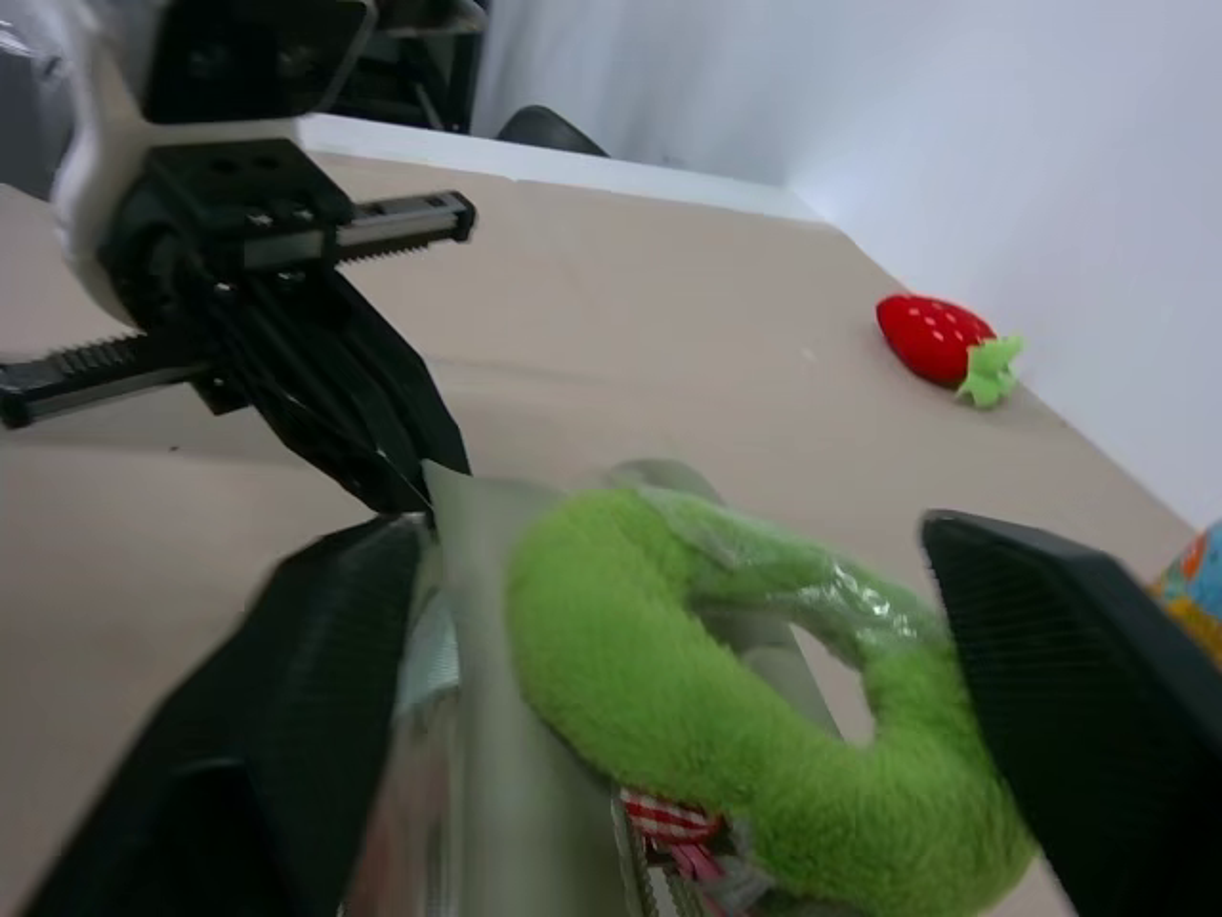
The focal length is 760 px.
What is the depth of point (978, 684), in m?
0.087
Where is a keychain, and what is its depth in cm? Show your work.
Position in the image: (762, 696)
Endpoints: (530, 533), (1030, 863)
Apparent span = sqrt((1030 - 530)**2 + (863 - 533)**2) = 599 px
Real span ~ 6.8 cm
Distance from the camera = focal length * real span / apparent span = 760 * 6.8 / 599 = 8.6 cm
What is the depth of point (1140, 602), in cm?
7.0
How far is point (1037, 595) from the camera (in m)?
0.077
